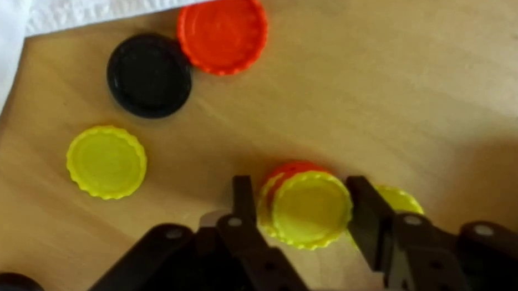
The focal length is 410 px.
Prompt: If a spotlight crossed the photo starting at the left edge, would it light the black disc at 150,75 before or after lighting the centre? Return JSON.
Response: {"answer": "before"}

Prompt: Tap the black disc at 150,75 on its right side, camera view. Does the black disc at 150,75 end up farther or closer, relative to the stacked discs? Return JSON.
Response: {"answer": "farther"}

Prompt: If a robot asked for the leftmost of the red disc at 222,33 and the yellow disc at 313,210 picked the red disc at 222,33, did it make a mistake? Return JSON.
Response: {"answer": "no"}

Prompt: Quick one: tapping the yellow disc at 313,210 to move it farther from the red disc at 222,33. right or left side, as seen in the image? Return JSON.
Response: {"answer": "left"}

